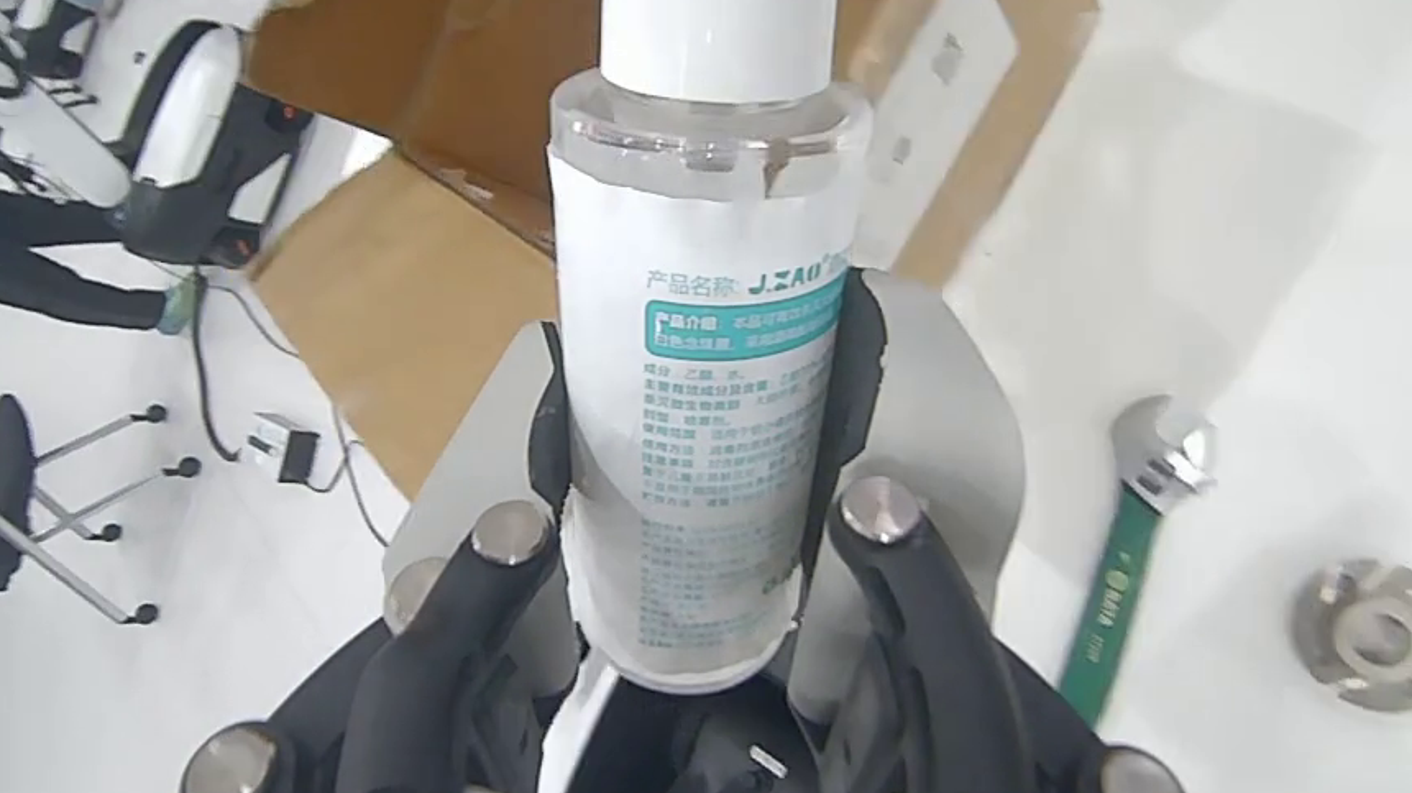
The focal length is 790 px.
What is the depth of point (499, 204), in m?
0.43
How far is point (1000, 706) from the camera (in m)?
0.07
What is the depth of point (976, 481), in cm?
9.2
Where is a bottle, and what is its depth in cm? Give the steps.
Position in the image: (706, 163)
Edges: (554, 102), (866, 149)
Size in the image = √((866 - 554)² + (149 - 102)²) = 316 px
Physical size ≈ 3.7 cm
Depth = focal length · physical size / size in the image = 790 · 3.7 / 316 = 9.2 cm
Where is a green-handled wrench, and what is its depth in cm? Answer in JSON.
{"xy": [1159, 440], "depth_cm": 33.8}
